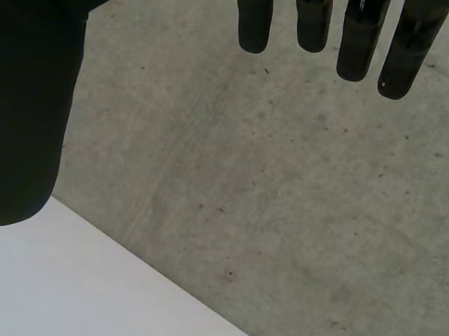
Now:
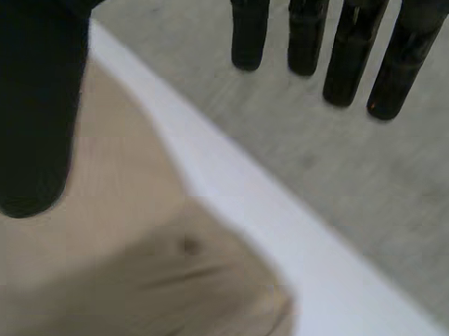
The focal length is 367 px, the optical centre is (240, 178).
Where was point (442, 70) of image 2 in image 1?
[328, 185]
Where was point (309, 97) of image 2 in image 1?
[219, 217]
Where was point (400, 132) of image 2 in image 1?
[304, 241]
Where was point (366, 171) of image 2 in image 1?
[282, 280]
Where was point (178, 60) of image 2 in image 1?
[90, 192]
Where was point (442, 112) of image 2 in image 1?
[335, 220]
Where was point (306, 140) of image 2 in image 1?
[223, 257]
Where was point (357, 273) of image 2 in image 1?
out of view
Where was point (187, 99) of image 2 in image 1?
[103, 228]
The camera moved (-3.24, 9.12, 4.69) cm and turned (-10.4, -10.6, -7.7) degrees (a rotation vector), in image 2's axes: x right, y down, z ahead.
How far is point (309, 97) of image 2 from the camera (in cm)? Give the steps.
Match in image 1: (219, 217)
Lens distortion: small
Without the rotation = (219, 217) rotated by (10.4, 10.6, 7.7) degrees = (287, 152)
Disparity in y = 152 - 97 = 55 px
Pixels from centre = 152 - 178 = -26 px
Depth = (focal length * move down - pixels from centre * move ahead) / disparity = (367 * 9.12 - (-26) * 4.69) / 55 = (3347.04 - (-121.94)) / 55 = 3468.98 / 55 = 63.1 cm
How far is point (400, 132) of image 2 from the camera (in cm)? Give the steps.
Match in image 1: (304, 241)
Lens distortion: small
Without the rotation = (304, 241) rotated by (10.4, 10.6, 7.7) degrees = (370, 188)
Disparity in y = 188 - 132 = 56 px
Pixels from centre = 188 - 178 = 10 px
Depth = (focal length * move down - pixels from centre * move ahead) / disparity = (367 * 9.12 - 10 * 4.69) / 56 = (3347.04 - 46.9) / 56 = 3300.14 / 56 = 58.9 cm
